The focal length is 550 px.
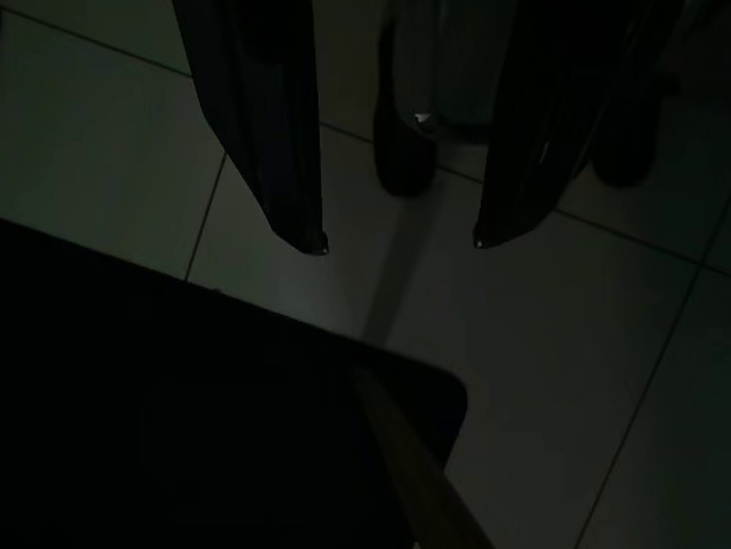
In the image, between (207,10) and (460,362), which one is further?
(460,362)

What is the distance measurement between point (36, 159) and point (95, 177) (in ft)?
0.235

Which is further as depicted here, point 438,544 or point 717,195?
point 717,195

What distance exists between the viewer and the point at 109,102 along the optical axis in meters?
0.639

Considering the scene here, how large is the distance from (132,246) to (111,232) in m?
0.030

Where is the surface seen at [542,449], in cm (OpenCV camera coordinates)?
(22.4, 22.2, 68.7)

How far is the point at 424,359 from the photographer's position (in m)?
0.672

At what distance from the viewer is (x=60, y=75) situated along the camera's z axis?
2.085 ft

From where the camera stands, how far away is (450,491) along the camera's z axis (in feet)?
1.362

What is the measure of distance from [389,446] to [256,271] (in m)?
0.276

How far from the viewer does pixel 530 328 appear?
0.666m

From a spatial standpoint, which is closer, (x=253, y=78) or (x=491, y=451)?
(x=253, y=78)

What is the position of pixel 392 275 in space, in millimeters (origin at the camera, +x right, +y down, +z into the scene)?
(32, 2, 661)

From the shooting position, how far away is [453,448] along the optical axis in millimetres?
687

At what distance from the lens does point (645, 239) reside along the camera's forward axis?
25.69 inches

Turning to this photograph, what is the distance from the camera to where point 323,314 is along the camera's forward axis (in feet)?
2.190

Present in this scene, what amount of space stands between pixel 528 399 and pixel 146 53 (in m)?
0.609

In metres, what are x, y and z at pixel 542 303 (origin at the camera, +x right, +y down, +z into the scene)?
(0.212, 0.035, 0.662)

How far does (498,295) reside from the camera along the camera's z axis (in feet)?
2.171

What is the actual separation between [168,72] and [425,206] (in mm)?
332

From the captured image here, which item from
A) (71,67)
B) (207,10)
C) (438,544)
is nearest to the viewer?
(207,10)

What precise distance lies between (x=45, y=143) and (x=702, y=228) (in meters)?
0.777

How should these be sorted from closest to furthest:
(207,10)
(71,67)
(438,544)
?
1. (207,10)
2. (438,544)
3. (71,67)
